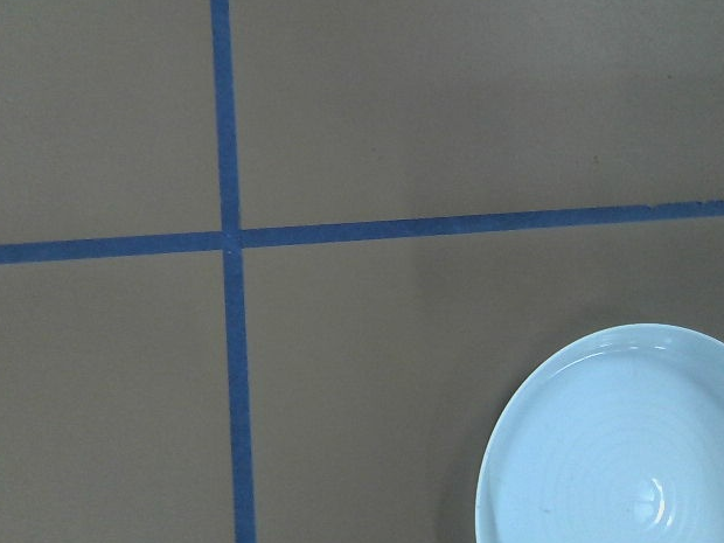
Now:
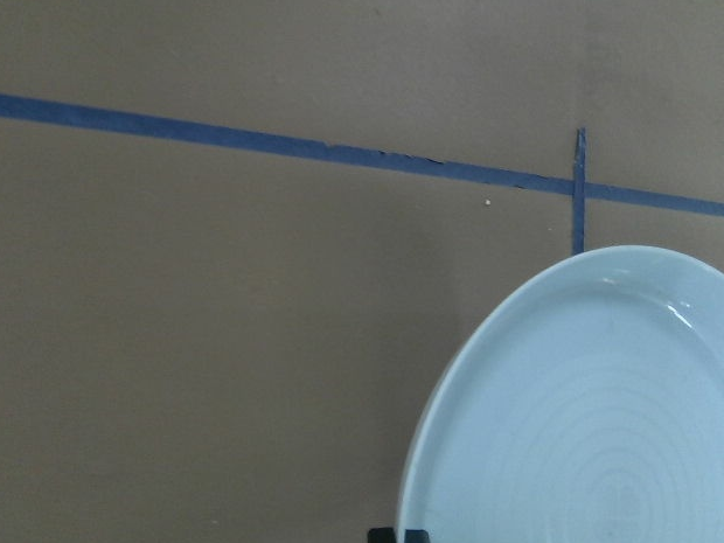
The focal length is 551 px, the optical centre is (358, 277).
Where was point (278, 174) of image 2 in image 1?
[616, 240]
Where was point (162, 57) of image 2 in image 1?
[512, 166]
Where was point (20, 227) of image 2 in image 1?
[442, 317]
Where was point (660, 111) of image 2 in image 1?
out of view
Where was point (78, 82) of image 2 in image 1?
[459, 200]
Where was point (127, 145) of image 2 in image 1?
[501, 240]
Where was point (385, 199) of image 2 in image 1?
[709, 242]
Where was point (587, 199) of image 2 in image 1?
out of view
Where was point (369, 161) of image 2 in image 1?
[689, 212]
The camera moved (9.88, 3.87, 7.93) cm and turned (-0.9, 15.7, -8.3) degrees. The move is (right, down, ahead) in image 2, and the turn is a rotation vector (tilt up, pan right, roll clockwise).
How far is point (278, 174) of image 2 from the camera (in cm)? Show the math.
In image 1: (616, 240)
Lens distortion: small
With the camera's turn undone = (616, 240) rotated by (0.9, -15.7, 8.3) degrees = (453, 259)
Parallax in x = 453 - 278 = 175 px
Pixels from centre = 453 - 358 = 95 px
Depth = (focal length * move right - pixels from centre * move ahead) / parallax = (551 * 9.88 - 95 * 7.93) / 175 = (5443.88 - 753.35) / 175 = 4690.53 / 175 = 26.8 cm
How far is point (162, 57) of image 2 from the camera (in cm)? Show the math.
In image 1: (512, 166)
Lens distortion: small
With the camera's turn undone = (512, 166) rotated by (0.9, -15.7, 8.3) degrees = (372, 173)
Parallax in x = 372 - 162 = 210 px
Pixels from centre = 372 - 358 = 14 px
Depth = (focal length * move right - pixels from centre * move ahead) / parallax = (551 * 9.88 - 14 * 7.93) / 210 = (5443.88 - 111.02) / 210 = 5332.86 / 210 = 25.4 cm
